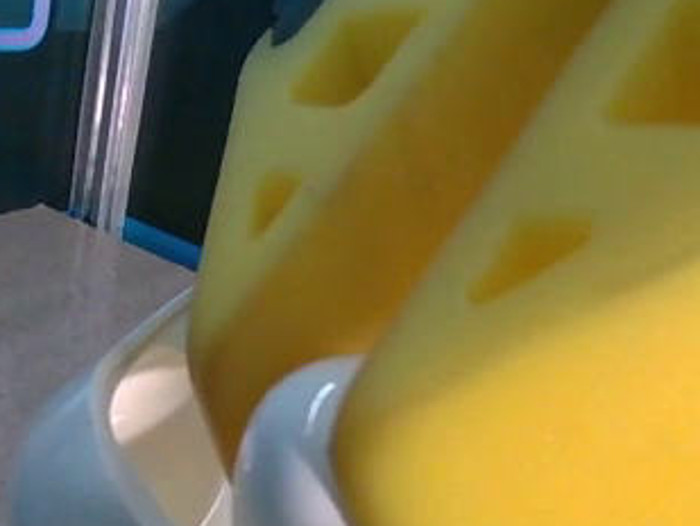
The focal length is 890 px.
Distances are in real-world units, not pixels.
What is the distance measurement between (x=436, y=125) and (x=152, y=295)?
65.5 centimetres

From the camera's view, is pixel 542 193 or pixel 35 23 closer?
pixel 542 193

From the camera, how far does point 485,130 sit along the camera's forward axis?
0.213ft

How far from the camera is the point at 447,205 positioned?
0.06 m

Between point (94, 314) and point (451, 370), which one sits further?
point (94, 314)

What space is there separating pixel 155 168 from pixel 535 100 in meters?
0.80

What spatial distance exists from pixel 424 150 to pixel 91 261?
700mm

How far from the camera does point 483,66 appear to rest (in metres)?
0.06

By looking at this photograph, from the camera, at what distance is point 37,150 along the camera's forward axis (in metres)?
0.79

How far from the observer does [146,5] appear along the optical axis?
30.91 inches

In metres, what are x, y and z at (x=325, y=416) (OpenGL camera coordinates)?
(-0.001, -0.009, -0.049)

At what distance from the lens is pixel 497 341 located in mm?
40

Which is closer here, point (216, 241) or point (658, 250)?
point (658, 250)

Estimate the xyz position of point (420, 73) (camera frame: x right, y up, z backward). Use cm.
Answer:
(0.5, 1.3, -6.1)

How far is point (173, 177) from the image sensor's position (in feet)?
2.73

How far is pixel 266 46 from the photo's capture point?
8.1cm

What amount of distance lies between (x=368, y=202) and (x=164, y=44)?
2.575ft

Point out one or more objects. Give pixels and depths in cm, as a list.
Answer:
- earbud (306, 513): 4.8 cm
- lid (103, 524): 5.1 cm
